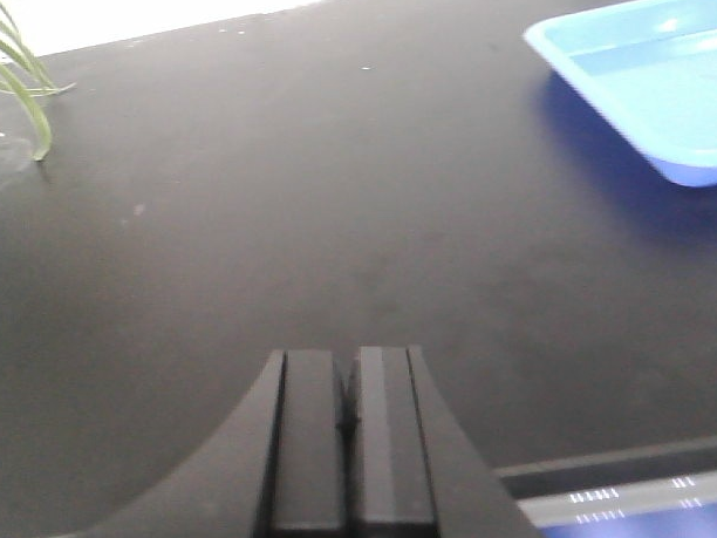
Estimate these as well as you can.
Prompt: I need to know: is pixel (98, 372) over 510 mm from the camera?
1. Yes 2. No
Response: 2.

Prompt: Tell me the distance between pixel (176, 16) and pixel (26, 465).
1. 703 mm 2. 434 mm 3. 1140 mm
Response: 1.

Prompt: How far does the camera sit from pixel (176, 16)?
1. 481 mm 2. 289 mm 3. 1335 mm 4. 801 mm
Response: 4.

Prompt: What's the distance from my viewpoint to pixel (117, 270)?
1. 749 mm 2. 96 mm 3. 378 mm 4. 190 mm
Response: 3.

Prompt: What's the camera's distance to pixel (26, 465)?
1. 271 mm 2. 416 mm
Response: 1.

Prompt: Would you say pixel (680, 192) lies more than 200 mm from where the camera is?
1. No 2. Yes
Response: 2.

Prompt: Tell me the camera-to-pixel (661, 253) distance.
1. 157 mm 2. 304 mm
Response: 2.

